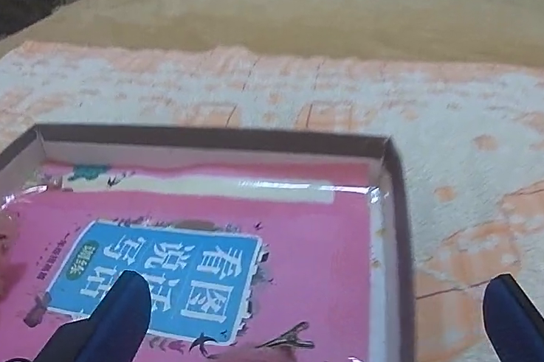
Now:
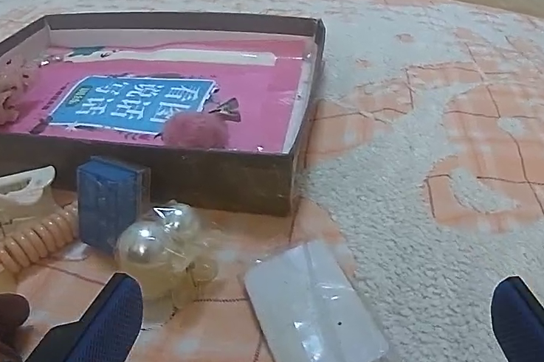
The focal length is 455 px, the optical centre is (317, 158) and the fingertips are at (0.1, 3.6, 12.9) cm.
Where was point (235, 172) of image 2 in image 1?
out of view
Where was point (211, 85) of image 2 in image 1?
[257, 247]
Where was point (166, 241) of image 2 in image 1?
out of view
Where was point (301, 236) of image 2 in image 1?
out of view
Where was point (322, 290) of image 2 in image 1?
out of view
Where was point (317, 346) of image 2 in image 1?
out of view
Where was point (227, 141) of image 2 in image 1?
out of view
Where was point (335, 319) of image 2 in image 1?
out of view
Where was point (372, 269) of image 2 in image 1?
out of view
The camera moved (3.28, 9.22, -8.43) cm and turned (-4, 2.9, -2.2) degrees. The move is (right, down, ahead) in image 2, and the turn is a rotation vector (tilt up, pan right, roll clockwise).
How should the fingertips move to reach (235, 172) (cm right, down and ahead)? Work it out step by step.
Same point in image 1: out of view, so can't triangulate
Depth by eye: about 22.8 cm
Right of the camera = (x - centre x) * depth / focal length = (235 - 317) * 22.8 / 455 = -4.1 cm
Down from the camera = (y - centre y) * depth / focal length = (172 - 158) * 22.8 / 455 = 0.7 cm
From the fingertips = (right, down, depth) - fingertips = (-4.1, 0.7, 22.8) - (0.1, 3.6, 12.9) = (-4.2, -2.9, 9.9) cm
Between the fingers? no
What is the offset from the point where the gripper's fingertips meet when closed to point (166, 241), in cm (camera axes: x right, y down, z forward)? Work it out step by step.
Same point in image 1: out of view, so can't triangulate
Depth by eye: about 18.0 cm
Right of the camera: about -6.3 cm
Down from the camera: about 3.4 cm
From the fingertips = (right, down, depth) - fingertips = (-6.3, 3.4, 18.0) - (0.1, 3.6, 12.9) = (-6.4, -0.2, 5.1) cm
Between the fingers? no
